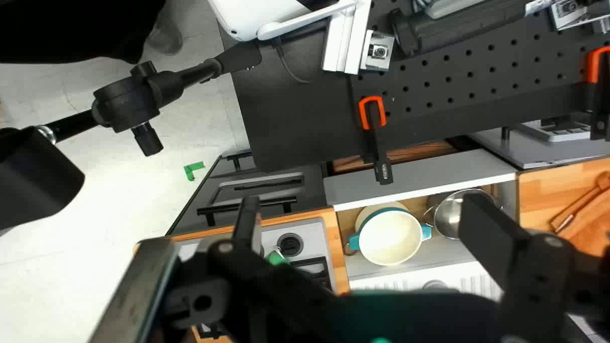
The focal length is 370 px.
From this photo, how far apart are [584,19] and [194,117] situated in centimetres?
106.5

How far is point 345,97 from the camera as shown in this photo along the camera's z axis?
1.565ft

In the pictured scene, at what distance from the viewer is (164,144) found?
127.0 cm

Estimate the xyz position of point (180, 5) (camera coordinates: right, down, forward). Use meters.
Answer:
(-0.396, -0.529, 1.169)

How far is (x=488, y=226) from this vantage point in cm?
13.5

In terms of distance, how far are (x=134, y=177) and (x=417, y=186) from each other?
1.018m

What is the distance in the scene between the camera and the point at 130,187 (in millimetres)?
1333

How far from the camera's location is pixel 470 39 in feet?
1.439

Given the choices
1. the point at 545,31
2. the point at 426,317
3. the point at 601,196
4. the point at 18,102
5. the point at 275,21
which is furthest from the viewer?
the point at 18,102

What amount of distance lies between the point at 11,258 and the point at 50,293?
0.209 m

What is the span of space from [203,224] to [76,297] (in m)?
1.144

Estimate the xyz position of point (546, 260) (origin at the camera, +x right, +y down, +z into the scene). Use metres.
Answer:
(0.064, 0.023, 0.099)

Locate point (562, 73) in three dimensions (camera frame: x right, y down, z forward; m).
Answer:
(0.314, -0.120, 0.454)

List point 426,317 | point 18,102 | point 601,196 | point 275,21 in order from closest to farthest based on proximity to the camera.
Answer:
1. point 426,317
2. point 275,21
3. point 601,196
4. point 18,102

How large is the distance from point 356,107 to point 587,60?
0.280m

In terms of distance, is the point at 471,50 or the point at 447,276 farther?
the point at 447,276

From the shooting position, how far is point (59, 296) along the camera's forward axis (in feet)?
5.057

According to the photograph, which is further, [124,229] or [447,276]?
[124,229]

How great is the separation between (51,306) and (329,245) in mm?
1484

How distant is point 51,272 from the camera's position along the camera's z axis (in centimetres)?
149.4

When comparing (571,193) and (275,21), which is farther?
(571,193)

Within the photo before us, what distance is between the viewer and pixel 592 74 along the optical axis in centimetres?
44.7

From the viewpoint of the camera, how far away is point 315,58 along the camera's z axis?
0.462 meters
